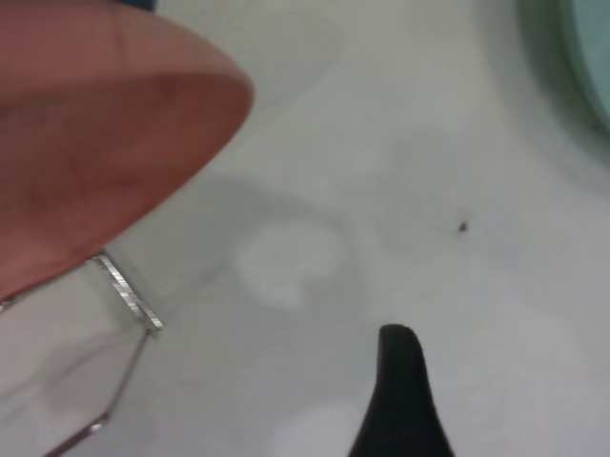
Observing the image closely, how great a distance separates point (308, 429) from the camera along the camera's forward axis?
0.861 ft

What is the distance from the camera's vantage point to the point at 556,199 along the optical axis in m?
0.30

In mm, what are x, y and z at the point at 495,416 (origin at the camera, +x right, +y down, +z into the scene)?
(90, 89, 289)

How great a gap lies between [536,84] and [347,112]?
0.338 feet

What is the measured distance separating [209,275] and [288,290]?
0.117ft

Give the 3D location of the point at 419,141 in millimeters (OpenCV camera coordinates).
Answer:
(52, -45, 280)

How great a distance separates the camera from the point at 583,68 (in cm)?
29.9

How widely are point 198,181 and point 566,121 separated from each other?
0.19 metres

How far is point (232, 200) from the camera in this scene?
10.04 inches

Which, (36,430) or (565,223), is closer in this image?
(36,430)

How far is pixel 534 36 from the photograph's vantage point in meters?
0.30

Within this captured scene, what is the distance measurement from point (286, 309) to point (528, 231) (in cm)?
13.0

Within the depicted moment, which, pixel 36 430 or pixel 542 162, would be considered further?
pixel 542 162

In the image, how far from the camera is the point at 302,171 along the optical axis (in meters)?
0.26

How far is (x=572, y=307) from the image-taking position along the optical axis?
30.2cm

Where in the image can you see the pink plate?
(95, 144)

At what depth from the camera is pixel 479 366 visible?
0.941 ft
